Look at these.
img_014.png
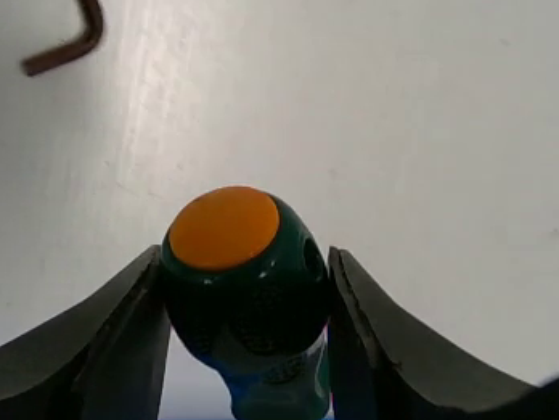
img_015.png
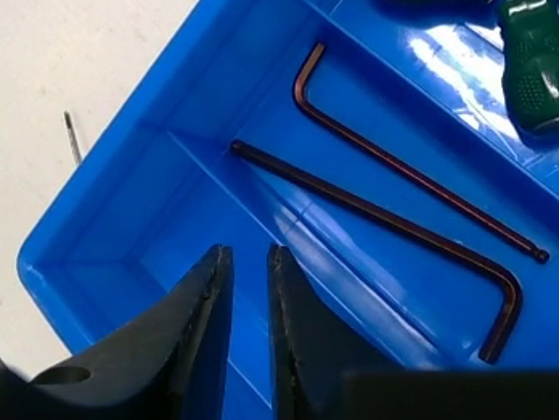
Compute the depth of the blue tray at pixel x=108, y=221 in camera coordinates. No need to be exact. 29 cm
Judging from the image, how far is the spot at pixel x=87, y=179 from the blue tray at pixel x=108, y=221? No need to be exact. 3 cm
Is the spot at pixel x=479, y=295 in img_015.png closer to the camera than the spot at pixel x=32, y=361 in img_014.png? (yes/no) no
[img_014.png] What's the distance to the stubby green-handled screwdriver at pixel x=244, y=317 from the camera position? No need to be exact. 12 cm
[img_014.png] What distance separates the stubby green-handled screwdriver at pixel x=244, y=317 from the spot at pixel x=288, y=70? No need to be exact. 21 cm
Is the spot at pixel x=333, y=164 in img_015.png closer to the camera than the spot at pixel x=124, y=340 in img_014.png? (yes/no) no
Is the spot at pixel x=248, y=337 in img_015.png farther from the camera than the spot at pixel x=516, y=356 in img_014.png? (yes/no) no
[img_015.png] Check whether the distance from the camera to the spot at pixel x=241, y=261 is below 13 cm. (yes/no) no
